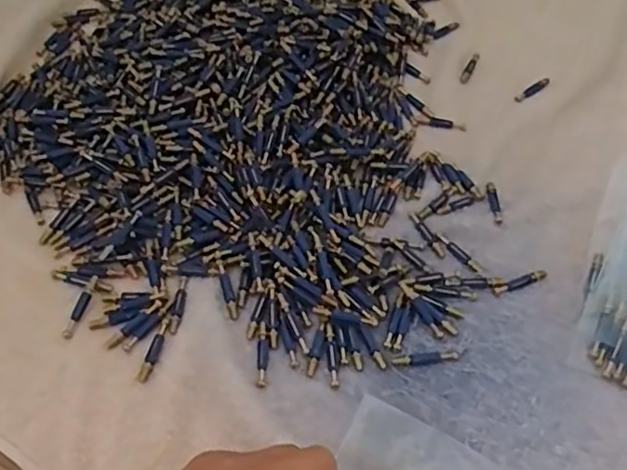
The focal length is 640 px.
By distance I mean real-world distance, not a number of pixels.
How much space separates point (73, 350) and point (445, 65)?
1.213 ft

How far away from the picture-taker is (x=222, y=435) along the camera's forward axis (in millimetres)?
351

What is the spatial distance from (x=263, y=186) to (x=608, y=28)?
355mm

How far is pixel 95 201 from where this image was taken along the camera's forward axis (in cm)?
43.4

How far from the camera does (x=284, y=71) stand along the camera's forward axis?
499mm

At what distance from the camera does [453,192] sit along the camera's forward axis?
460 millimetres

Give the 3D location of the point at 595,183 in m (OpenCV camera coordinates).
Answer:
(0.208, -0.038, 0.470)

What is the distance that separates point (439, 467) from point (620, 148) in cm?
29.8

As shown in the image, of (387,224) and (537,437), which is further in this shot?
(387,224)

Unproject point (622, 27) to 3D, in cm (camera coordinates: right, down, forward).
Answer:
(27.4, -18.4, 56.6)

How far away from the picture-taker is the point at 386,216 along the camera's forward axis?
44.7 centimetres

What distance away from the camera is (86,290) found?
15.49 inches

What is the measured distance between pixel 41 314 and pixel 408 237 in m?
0.239

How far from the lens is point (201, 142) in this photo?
1.501 ft

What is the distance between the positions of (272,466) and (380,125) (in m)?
0.283

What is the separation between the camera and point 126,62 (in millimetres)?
499

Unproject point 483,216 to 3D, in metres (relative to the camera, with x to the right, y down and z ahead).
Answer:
(0.119, -0.013, 0.449)

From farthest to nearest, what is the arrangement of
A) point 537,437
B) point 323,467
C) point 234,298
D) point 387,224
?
point 387,224 > point 234,298 > point 537,437 > point 323,467

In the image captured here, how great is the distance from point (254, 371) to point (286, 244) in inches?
3.46

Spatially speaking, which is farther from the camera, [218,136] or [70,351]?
[218,136]

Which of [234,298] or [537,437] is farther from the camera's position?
[234,298]

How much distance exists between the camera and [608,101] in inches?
20.48

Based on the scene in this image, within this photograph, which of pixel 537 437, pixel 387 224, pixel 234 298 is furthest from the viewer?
pixel 387 224
